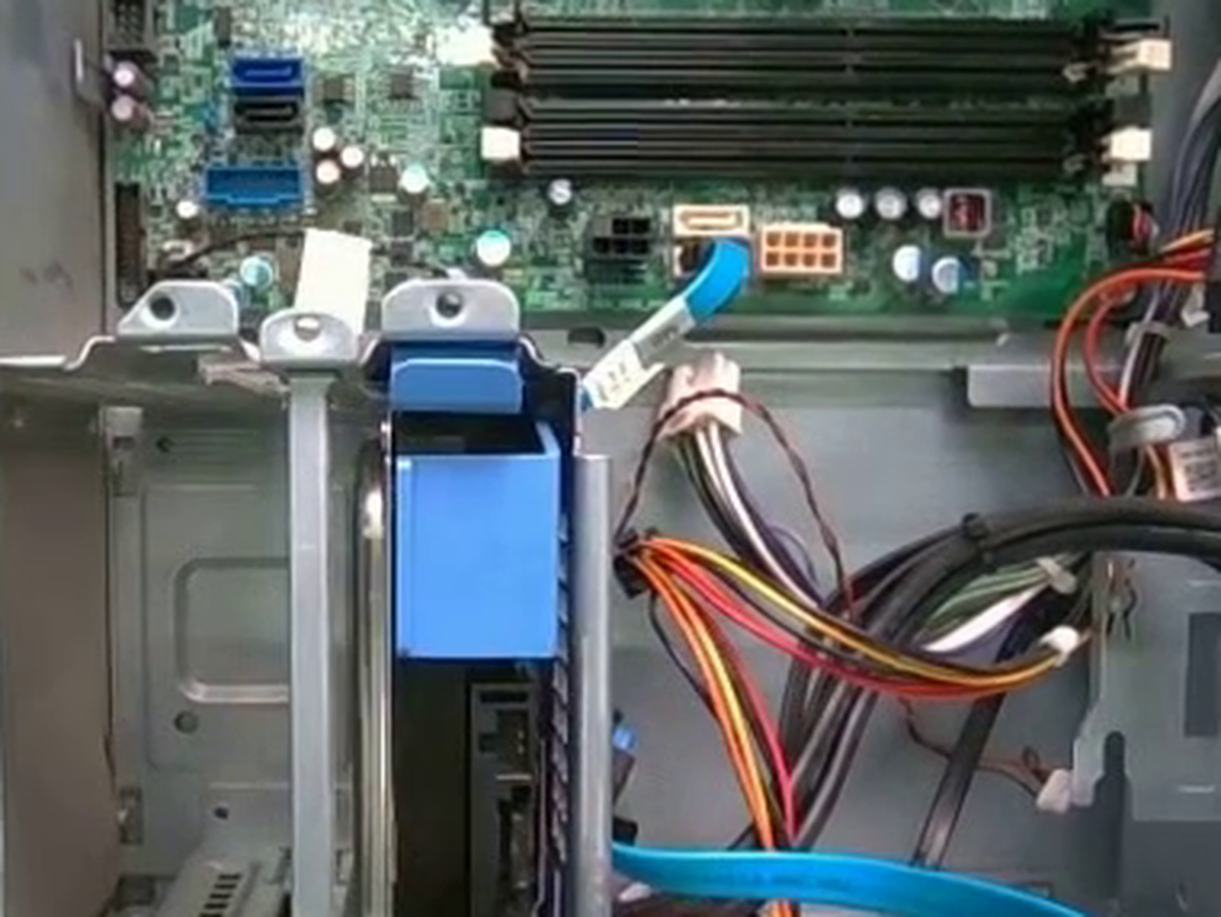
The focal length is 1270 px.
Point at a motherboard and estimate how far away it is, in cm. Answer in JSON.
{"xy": [549, 17], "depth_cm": 29.1}
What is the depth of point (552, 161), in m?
0.292
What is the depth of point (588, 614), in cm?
17.4
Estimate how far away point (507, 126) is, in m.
0.285
